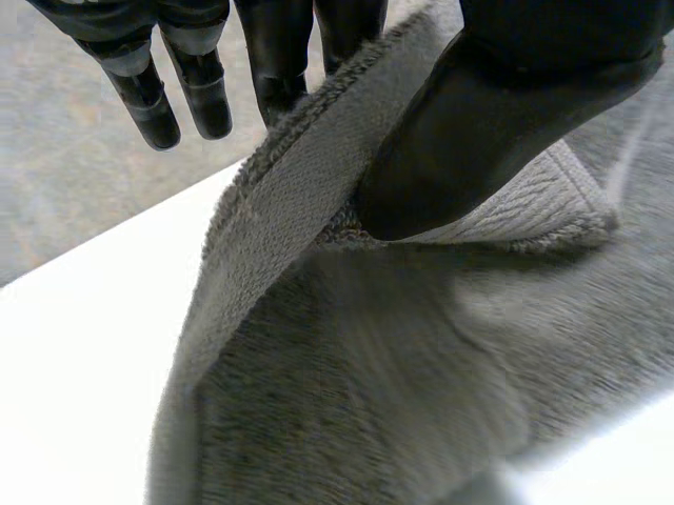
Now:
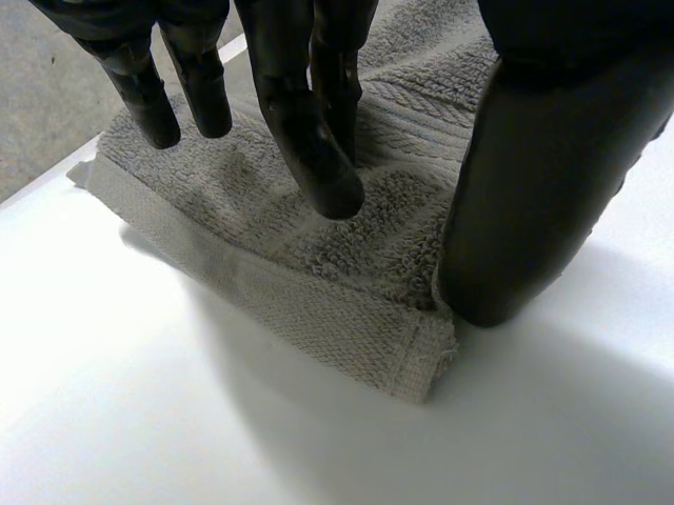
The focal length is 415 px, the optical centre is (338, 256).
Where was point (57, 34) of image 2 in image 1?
[184, 91]
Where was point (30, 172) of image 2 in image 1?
[131, 208]
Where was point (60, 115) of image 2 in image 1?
[169, 162]
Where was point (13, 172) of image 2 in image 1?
[117, 207]
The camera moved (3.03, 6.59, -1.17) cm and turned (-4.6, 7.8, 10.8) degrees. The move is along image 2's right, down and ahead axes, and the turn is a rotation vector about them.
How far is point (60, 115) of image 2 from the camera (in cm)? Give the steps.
In image 1: (169, 162)
Lens distortion: small
Corrected for the turn = (169, 162) rotated by (4.6, -7.8, -10.8) degrees = (75, 161)
Disparity in y = 161 - 115 = 46 px
Pixels from centre = 161 - 256 = -95 px
Depth = (focal length * move down - pixels from centre * move ahead) / disparity = (415 * 6.59 - (-95) * (-1.17)) / 46 = (2734.85 - 111.15) / 46 = 2623.7 / 46 = 57.0 cm
